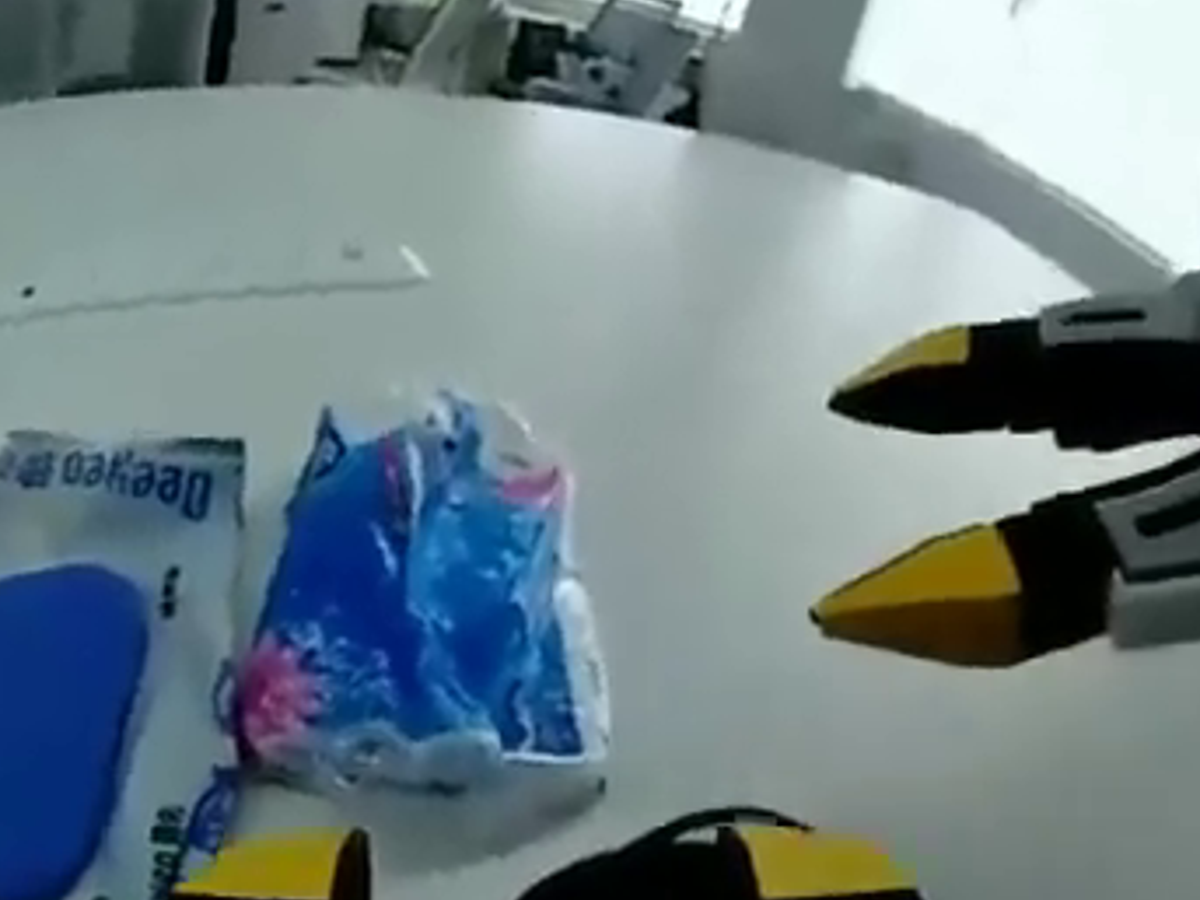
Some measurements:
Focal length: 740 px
Question: To grasp the crinkly blue plastic bag at (418, 614), what opening width is needed?
Answer: 100mm

Question: How much is the distance from the glossy Deeyeo packet at (8, 733) to the round white table at (645, 313)?
Answer: 376mm

Question: Range to the round white table at (645, 313)?
Answer: 425mm

